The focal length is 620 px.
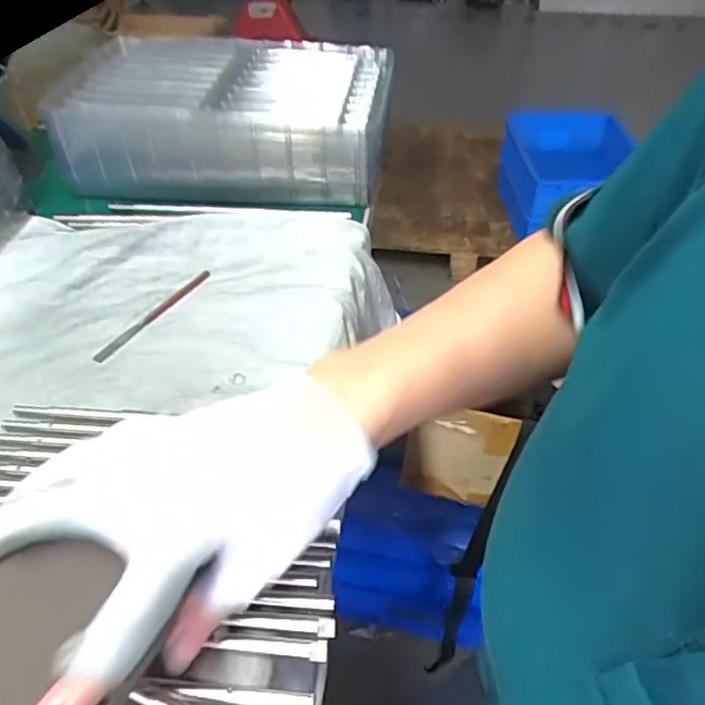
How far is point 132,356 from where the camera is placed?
1.340 ft

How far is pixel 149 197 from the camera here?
56.9 cm

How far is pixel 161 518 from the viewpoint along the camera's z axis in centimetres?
24.0

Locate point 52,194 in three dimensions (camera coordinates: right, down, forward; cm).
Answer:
(-28.7, -15.1, 58.8)

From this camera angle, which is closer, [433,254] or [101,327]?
[101,327]

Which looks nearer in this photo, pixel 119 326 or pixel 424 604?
pixel 119 326

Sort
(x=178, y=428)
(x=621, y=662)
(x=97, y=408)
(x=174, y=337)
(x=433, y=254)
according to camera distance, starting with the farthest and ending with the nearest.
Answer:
(x=433, y=254) → (x=174, y=337) → (x=97, y=408) → (x=178, y=428) → (x=621, y=662)

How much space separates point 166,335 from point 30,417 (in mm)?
97

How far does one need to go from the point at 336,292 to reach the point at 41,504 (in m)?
0.257

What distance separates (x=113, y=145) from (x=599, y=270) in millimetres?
445

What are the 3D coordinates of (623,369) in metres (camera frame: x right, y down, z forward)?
(0.095, 0.006, 0.215)

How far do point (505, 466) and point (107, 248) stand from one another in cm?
43.0

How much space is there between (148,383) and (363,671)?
28.09 inches

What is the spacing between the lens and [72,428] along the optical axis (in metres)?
0.362

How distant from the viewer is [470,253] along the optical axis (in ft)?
5.361

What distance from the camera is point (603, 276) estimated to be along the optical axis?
27.8 centimetres

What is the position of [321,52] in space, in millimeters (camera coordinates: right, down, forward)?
(-30, -297, 608)

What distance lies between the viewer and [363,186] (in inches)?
20.69

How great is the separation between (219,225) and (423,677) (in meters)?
0.746

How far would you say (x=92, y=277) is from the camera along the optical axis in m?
0.459

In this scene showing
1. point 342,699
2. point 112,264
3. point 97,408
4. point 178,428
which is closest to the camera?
point 178,428

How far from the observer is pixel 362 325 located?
0.468m

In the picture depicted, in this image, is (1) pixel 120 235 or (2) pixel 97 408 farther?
(1) pixel 120 235
